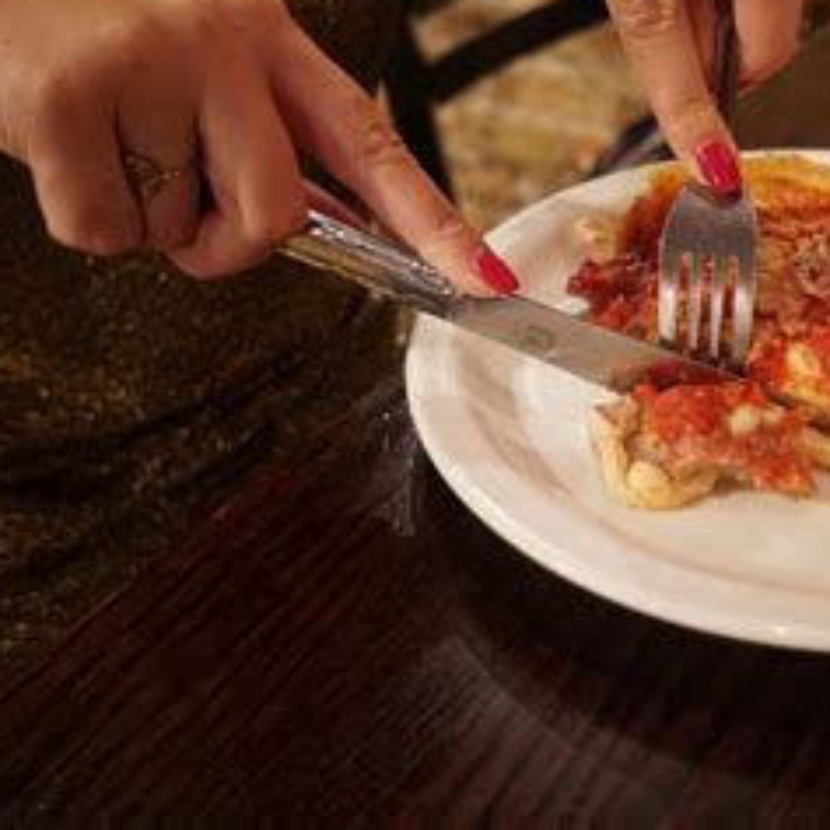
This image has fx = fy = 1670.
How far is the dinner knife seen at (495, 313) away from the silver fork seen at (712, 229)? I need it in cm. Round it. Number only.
7

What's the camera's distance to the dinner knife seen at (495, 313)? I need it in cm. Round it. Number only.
45

